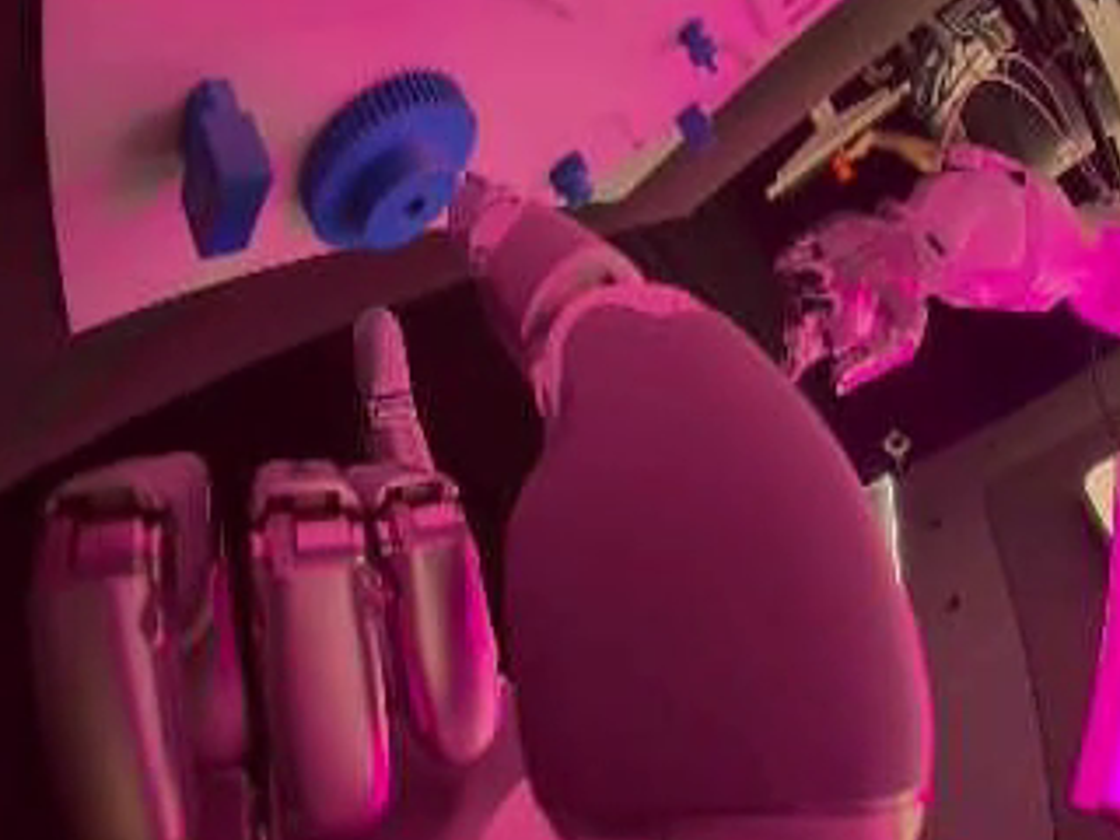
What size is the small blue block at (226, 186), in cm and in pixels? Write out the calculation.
Physical size ≈ 3.1 cm
Edges: (220, 80), (231, 252)
Size in pixels = √((231 - 220)² + (252 - 80)²) = 172 px
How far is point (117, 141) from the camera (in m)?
0.08
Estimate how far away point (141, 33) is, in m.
0.06
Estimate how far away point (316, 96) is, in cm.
10.8
